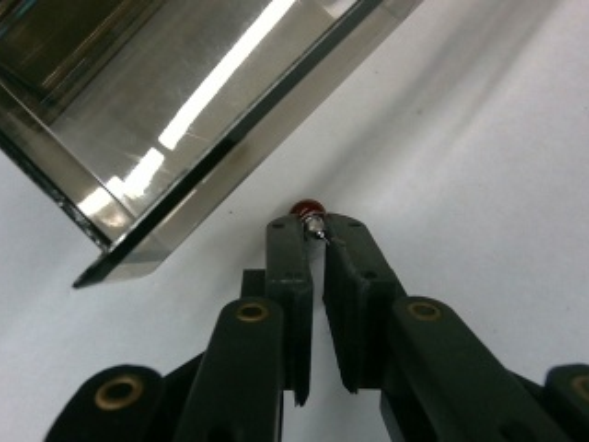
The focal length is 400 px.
The surface at <267, 157> is how far from the camera?
~11.7 cm.
For this image, is the small red-headed pin @ <310, 207> less than 6 cm away from the camera?
No.
Estimate depth: the surface at <580, 179>.
~11.8 cm.
Camera distance of the surface at <81, 326>?
~11.1 cm.
How far back from the lens is the surface at <569, 151>?
~11.9 cm.
What is the distance between the camera and the surface at <113, 185>?
~11.7 cm.
Tell me how far it is between the small red-headed pin @ <310, 207> and the surface at <81, 326>.
~7.4 cm.
